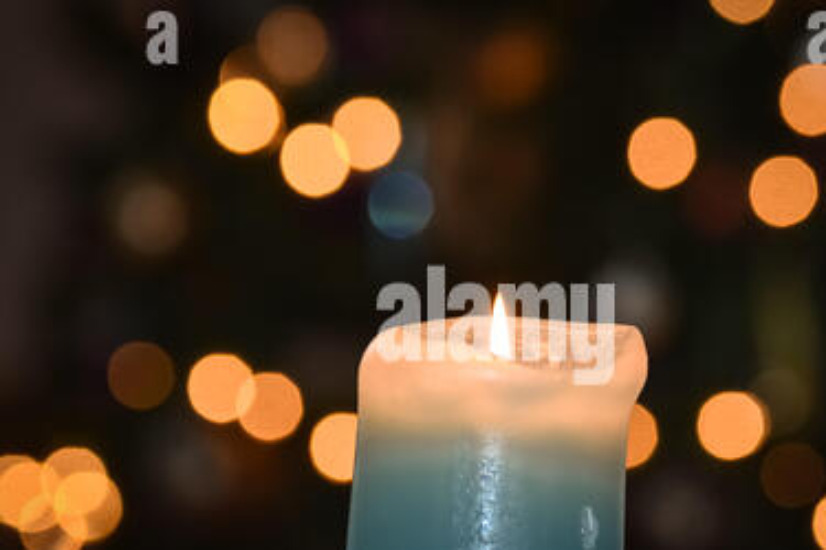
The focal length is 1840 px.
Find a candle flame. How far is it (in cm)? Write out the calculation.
Pixel: (498, 331)
Opposite edges: (498, 293), (503, 357)
Apparent size = sqrt((503 - 498)^2 + (357 - 293)^2) = 64 px
Real size ≈ 1.6 cm
Depth = focal length * real size / apparent size = 1840 * 1.6 / 64 = 46.0 cm
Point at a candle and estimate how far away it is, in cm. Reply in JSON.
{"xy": [490, 496], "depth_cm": 44.8}
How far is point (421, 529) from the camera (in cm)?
44.9
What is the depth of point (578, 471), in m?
0.453
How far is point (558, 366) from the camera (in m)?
0.454
